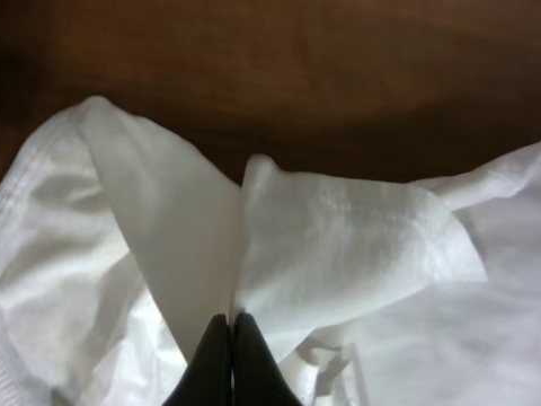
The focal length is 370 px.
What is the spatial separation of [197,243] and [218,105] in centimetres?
7.8

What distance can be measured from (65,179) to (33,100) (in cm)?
4.3

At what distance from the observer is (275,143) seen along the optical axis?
7.89 inches

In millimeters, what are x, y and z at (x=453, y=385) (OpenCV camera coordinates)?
(102, 102, 214)

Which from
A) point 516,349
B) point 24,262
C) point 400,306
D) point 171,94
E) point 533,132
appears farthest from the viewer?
point 533,132

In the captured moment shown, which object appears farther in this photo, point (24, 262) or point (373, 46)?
point (373, 46)

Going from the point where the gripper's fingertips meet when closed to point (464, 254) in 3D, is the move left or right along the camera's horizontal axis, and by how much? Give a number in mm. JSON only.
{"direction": "right", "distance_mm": 115}

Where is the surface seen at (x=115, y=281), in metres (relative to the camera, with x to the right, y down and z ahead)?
(-0.071, 0.036, 0.160)

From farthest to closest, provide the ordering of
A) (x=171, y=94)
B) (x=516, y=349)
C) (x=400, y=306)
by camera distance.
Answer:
(x=516, y=349) > (x=400, y=306) > (x=171, y=94)

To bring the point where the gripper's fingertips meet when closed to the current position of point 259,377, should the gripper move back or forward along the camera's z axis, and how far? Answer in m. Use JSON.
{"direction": "back", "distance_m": 0.032}

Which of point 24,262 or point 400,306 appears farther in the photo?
point 400,306

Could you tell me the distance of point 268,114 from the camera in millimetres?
201

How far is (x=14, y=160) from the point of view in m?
0.158

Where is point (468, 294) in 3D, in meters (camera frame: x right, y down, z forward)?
(0.113, 0.053, 0.220)

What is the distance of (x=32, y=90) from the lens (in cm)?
16.3

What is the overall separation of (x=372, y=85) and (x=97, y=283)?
0.186 metres

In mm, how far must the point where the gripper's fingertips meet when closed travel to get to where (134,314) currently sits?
82

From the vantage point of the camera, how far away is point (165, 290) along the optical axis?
15.2cm

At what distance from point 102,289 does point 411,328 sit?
0.163 m

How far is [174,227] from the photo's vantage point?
0.509 ft

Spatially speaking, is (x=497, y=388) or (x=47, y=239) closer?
(x=47, y=239)

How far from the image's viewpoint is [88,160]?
0.529 feet

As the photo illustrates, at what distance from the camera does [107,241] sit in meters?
0.160

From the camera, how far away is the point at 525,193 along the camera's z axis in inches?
9.33

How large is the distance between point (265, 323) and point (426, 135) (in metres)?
0.156

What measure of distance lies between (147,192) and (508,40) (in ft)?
0.847

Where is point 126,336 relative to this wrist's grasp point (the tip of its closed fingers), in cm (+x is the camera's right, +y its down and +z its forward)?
(-5.4, 2.5, 6.2)
